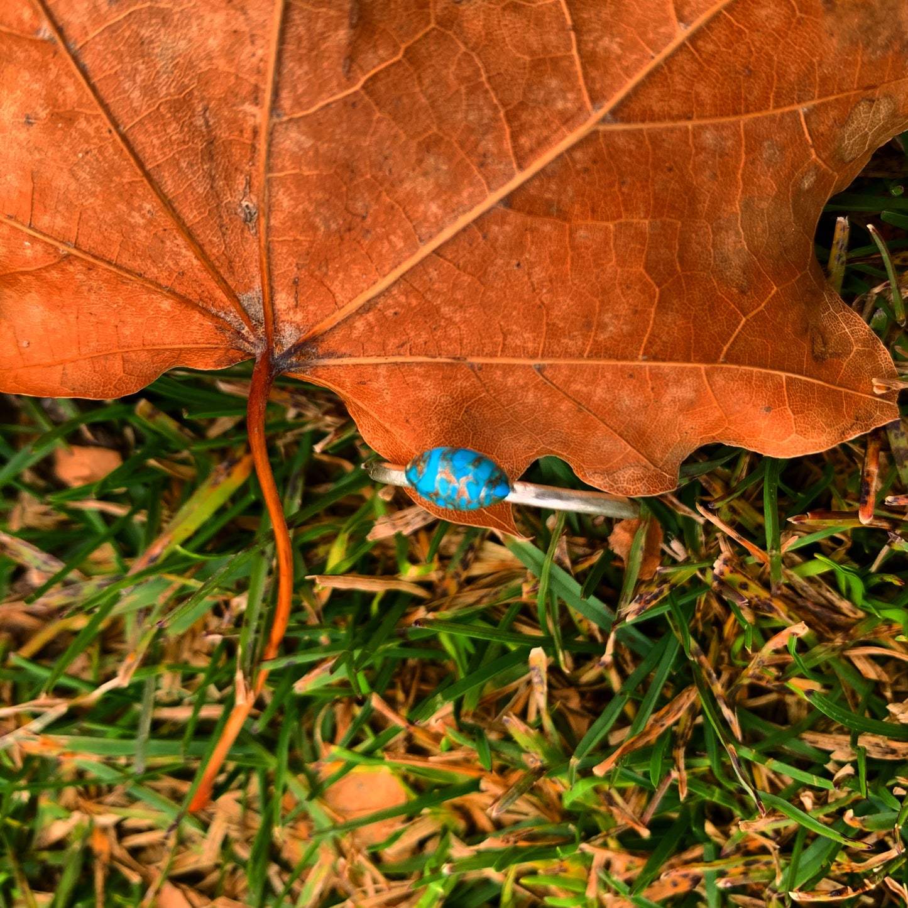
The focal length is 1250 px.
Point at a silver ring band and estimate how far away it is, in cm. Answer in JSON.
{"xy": [530, 493], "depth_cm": 9.5}
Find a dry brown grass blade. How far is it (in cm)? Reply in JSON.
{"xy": [651, 728], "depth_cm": 9.9}
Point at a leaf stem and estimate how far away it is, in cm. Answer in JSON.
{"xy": [283, 577], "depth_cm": 9.6}
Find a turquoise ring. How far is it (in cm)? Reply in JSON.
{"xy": [489, 486], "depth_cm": 8.5}
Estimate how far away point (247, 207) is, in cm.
8.4
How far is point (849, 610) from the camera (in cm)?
9.7
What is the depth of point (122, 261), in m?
0.09
